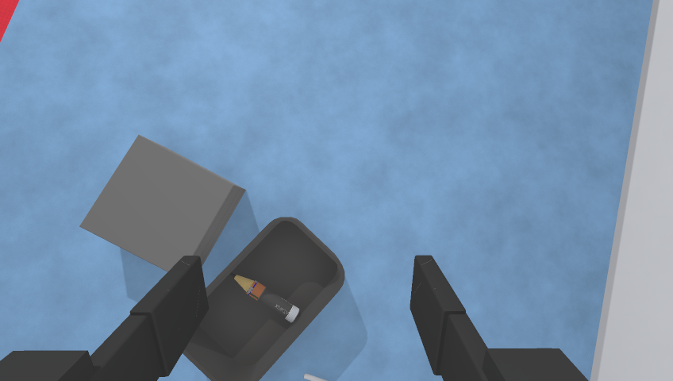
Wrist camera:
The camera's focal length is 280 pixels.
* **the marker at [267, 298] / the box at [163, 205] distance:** 158 millimeters
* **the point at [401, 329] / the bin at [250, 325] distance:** 194 millimeters
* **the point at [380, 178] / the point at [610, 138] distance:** 358 millimeters
